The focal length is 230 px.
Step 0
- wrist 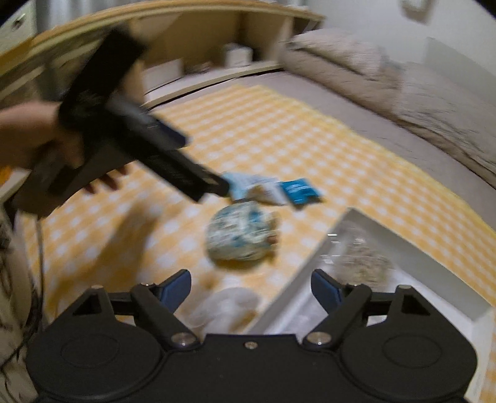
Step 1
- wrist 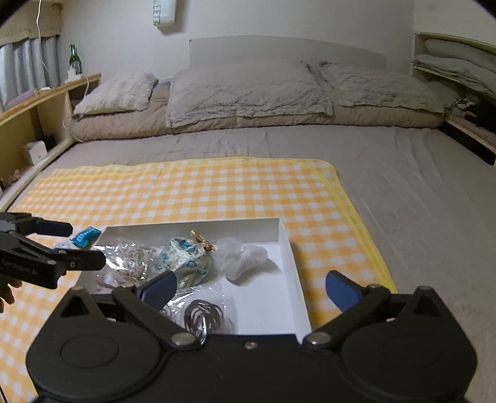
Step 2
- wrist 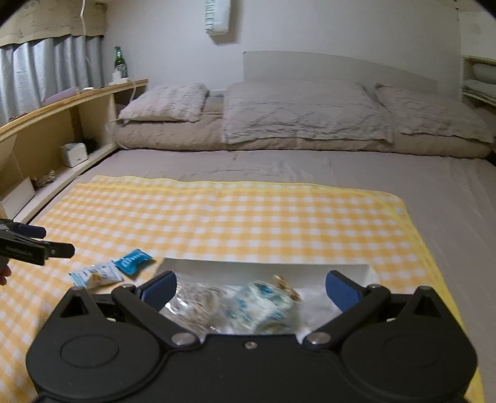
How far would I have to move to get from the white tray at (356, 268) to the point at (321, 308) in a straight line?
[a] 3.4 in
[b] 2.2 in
[a] 3.4 in
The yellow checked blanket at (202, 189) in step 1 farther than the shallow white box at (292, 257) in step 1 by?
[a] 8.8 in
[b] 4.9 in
[a] 8.8 in
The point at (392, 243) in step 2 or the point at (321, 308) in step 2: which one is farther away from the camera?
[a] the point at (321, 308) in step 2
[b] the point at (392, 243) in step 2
[b] the point at (392, 243) in step 2
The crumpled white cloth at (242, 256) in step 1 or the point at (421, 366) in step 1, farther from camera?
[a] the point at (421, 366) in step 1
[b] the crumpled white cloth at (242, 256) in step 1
[b] the crumpled white cloth at (242, 256) in step 1
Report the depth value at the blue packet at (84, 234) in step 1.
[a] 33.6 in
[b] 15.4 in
[b] 15.4 in
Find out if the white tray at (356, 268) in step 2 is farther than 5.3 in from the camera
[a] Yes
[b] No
[a] Yes
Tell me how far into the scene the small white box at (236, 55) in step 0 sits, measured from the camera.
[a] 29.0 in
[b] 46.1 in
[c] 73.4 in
[a] 29.0 in
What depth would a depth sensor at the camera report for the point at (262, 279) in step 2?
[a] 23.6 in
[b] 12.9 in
[b] 12.9 in
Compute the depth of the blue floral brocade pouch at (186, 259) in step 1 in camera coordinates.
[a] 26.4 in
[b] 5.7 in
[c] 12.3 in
[c] 12.3 in
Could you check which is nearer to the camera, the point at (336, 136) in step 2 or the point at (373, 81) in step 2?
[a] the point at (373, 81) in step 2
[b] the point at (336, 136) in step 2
[b] the point at (336, 136) in step 2
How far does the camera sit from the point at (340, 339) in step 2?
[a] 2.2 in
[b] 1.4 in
[a] 2.2 in
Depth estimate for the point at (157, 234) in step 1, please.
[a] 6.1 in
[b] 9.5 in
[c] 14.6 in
[c] 14.6 in
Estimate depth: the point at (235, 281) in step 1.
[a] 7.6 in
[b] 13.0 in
[b] 13.0 in
